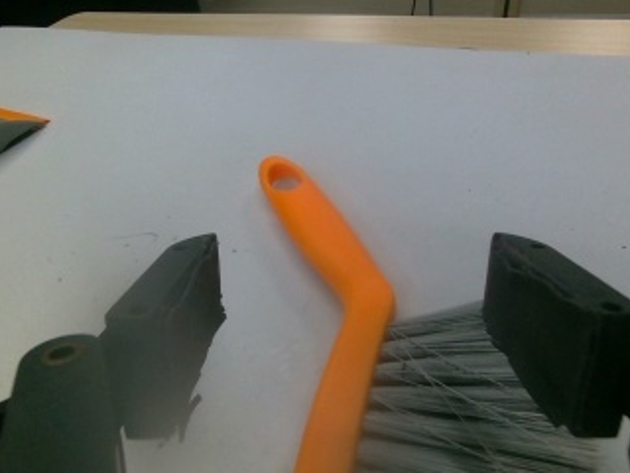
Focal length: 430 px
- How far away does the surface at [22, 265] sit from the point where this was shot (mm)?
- approximately 219 millimeters
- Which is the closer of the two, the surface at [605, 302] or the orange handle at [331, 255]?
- the surface at [605, 302]
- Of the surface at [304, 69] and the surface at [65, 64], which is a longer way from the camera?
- the surface at [65, 64]
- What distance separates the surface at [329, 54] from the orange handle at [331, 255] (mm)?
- approximately 208 millimeters
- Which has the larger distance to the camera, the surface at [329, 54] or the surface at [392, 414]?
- the surface at [329, 54]
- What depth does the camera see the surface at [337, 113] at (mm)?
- approximately 267 millimeters
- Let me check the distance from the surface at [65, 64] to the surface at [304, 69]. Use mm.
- approximately 249 millimeters
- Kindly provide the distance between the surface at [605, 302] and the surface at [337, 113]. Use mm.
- approximately 220 millimeters
